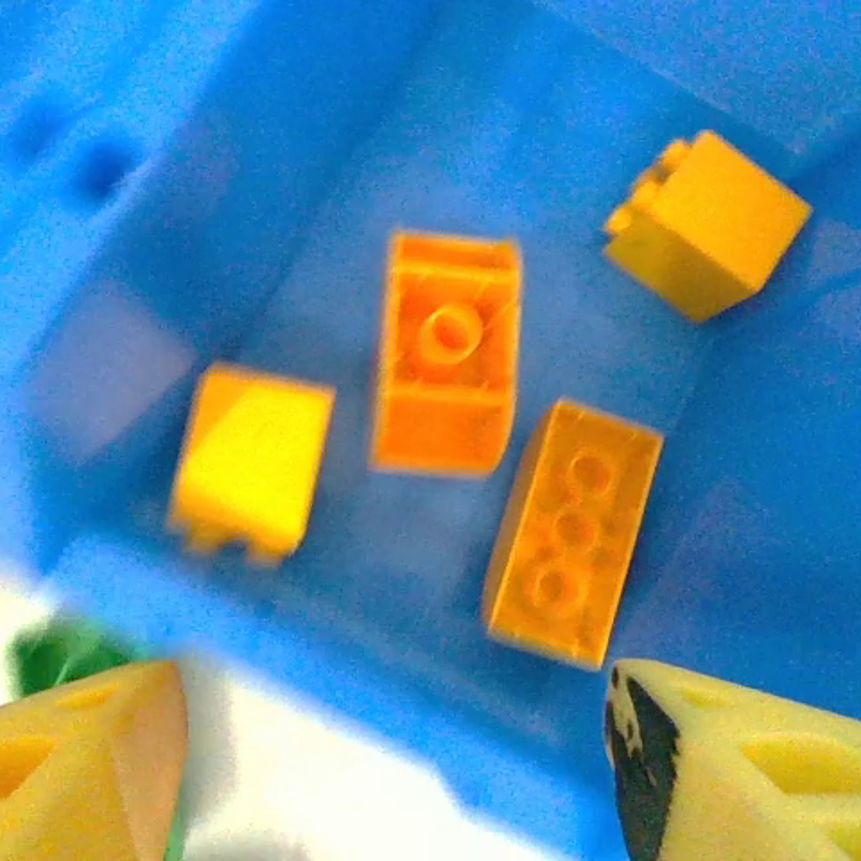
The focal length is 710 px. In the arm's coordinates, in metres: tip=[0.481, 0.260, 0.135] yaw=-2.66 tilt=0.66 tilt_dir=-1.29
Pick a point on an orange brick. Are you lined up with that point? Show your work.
Orange brick: at (451, 332)
Going straight down, the gripper lands at: (352, 647)
Offset right in the picture ≈ 0.025 m
Offset up in the picture ≈ 0.074 m
Picture right, in the arm's axes = (cos(yaw), sin(yaw)) = (cos(-2.66), sin(-2.66)) = (-0.886, -0.463)
Picture up, in the arm's axes = (-sin(yaw), cos(yaw)) = (0.463, -0.886)
Move = offset right * picture right + offset up * picture up = 0.025 * (-0.886, -0.463) + 0.074 * (0.463, -0.886) = (0.012, -0.077) m
Goal = tip + move = (0.481, 0.260) + (0.012, -0.077) = (0.493, 0.183) m
Distance to move = sqrt(0.012^2 + (-0.077)^2) = 0.078 m
Lined up (within 0.02 m)? 0.078 >= 0.02, so no
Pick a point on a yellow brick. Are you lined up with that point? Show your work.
Yellow brick: at (259, 426)
Going straight down, the gripper lands at: (352, 647)
Offset right in the picture ≈ -0.021 m
Offset up in the picture ≈ 0.050 m
Picture right, in the arm's axes = (cos(yaw), sin(yaw)) = (cos(-2.66), sin(-2.66)) = (-0.886, -0.463)
Picture up, in the arm's axes = (-sin(yaw), cos(yaw)) = (0.463, -0.886)
Move = offset right * picture right + offset up * picture up = -0.021 * (-0.886, -0.463) + 0.050 * (0.463, -0.886) = (0.042, -0.035) m
Goal = tip + move = (0.481, 0.260) + (0.042, -0.035) = (0.523, 0.225) m
Distance to move = sqrt(0.042^2 + (-0.035)^2) = 0.055 m
Lined up (within 0.02 m)? 0.055 >= 0.02, so no
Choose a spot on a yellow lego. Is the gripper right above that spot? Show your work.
Yellow lego: at (705, 225)
Going straight down, the gripper lands at: (352, 647)
Offset right in the picture ≈ 0.099 m
Offset up in the picture ≈ 0.110 m
Picture right, in the arm's axes = (cos(yaw), sin(yaw)) = (cos(-2.66), sin(-2.66)) = (-0.886, -0.463)
Picture up, in the arm's axes = (-sin(yaw), cos(yaw)) = (0.463, -0.886)
Move = offset right * picture right + offset up * picture up = 0.099 * (-0.886, -0.463) + 0.110 * (0.463, -0.886) = (-0.037, -0.143) m
Goal = tip + move = (0.481, 0.260) + (-0.037, -0.143) = (0.444, 0.117) m
Distance to move = sqrt((-0.037)^2 + (-0.143)^2) = 0.148 m
Lined up (within 0.02 m)? 0.148 >= 0.02, so no
